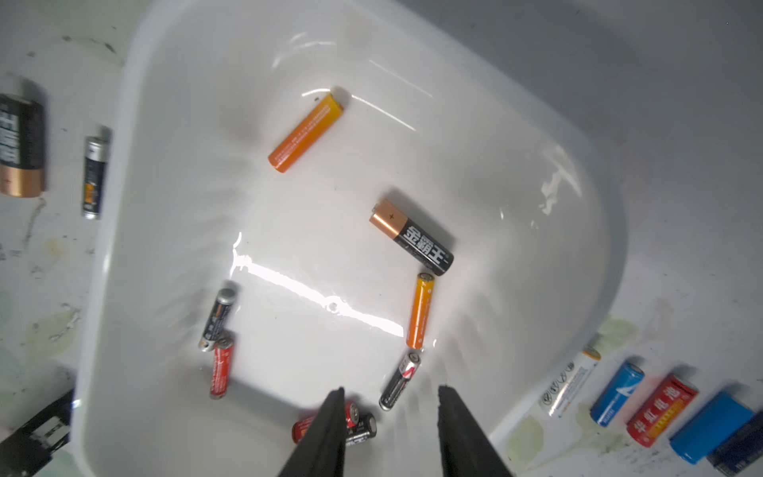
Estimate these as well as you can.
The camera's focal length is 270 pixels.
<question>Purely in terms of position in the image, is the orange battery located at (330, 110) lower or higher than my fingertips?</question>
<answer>higher</answer>
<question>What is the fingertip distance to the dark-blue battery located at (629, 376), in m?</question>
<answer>0.171</answer>
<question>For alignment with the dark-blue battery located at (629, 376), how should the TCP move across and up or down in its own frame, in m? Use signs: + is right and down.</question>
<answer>[0.153, 0.055]</answer>
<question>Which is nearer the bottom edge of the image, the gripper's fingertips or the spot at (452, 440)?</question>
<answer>the spot at (452, 440)</answer>
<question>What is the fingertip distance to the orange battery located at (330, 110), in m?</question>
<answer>0.118</answer>
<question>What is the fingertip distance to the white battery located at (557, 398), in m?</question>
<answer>0.141</answer>
